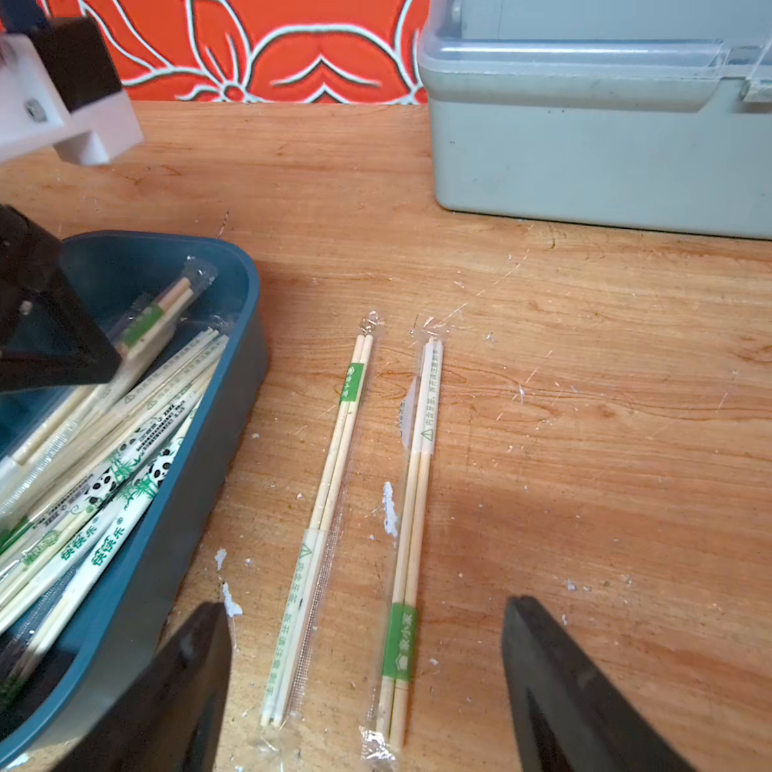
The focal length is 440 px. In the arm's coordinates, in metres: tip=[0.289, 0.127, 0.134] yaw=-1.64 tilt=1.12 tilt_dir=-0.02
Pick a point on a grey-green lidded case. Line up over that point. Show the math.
Grey-green lidded case: pixel (699, 150)
Going straight down, the gripper lands at: (392, 677)
Error right in the image: about 0.195 m
Error up in the image: about 0.245 m
Image right, in the arm's axes = (cos(yaw), sin(yaw)) = (cos(-1.64), sin(-1.64)) = (-0.069, -0.998)
Image up, in the arm's axes = (-sin(yaw), cos(yaw)) = (0.998, -0.069)
Move = error right * image right + error up * image up = 0.195 * (-0.069, -0.998) + 0.245 * (0.998, -0.069) = (0.231, -0.212) m
New position = tip + move = (0.289, 0.127) + (0.231, -0.212) = (0.520, -0.085) m
Length of the move = sqrt(0.231^2 + (-0.212)^2) = 0.314 m
Lined up to begin with (within 0.02 m)? 0.314 >= 0.02, so no
